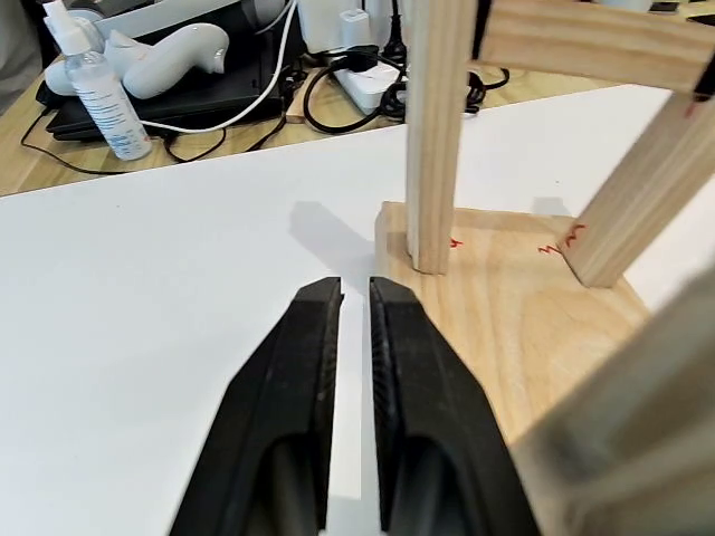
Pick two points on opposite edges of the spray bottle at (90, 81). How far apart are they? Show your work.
Actual size ≈ 3.7 cm
Edge pixels: (76, 90), (111, 69)
Apparent size = √((111 - 76)² + (90 - 69)²) = 41 px
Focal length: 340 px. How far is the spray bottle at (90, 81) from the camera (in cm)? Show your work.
Distance = focal length · actual size / apparent size = 340 · 3.7 / 41 = 30.7 cm
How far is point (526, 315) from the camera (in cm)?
16.5
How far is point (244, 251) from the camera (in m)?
0.26
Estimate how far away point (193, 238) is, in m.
0.28
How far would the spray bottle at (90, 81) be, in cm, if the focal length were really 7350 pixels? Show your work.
Distance = focal length · actual size / apparent size = 7350 · 3.7 / 41 = 663.3 cm
